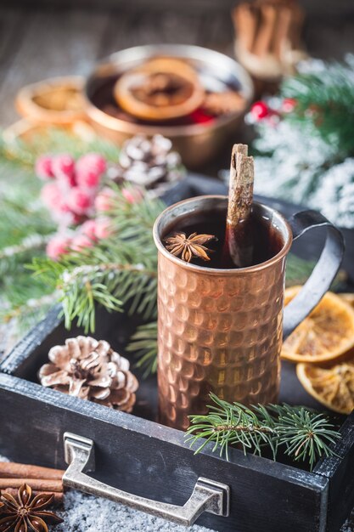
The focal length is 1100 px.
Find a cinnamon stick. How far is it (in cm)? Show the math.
Position in the image: (239, 208)
Edge pixels: (238, 267), (241, 144)
Apparent size = √((241 − 238)² + (267 − 144)²) = 123 px
Physical size ≈ 6.4 cm
Depth = focal length × physical size ÷ apparent size = 1100 × 6.4 ÷ 123 = 57.2 cm
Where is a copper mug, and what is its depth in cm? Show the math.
Position in the image: (230, 316)
Edge pixels: (164, 423), (305, 211)
Apparent size = √((305 − 164)² + (423 − 211)²) = 255 px
Physical size ≈ 13.6 cm
Depth = focal length × physical size ÷ apparent size = 1100 × 13.6 ÷ 255 = 58.7 cm
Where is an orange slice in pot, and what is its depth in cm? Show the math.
Position in the image: (160, 90)
Edge pixels: (114, 93), (202, 87)
Apparent size = √((202 − 114)² + (93 − 87)²) = 88 px
Physical size ≈ 8.1 cm
Depth = focal length × physical size ÷ apparent size = 1100 × 8.1 ÷ 88 = 101.2 cm
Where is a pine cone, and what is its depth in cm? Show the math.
Position in the image: (91, 373)
Edge pixels: (48, 356), (136, 390)
Apparent size = √((136 − 48)² + (390 − 356)²) = 94 px
Physical size ≈ 5.4 cm
Depth = focal length × physical size ÷ apparent size = 1100 × 5.4 ÷ 94 = 63.2 cm
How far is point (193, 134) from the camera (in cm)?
93.6
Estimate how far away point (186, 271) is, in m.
0.562
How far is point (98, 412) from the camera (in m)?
0.601
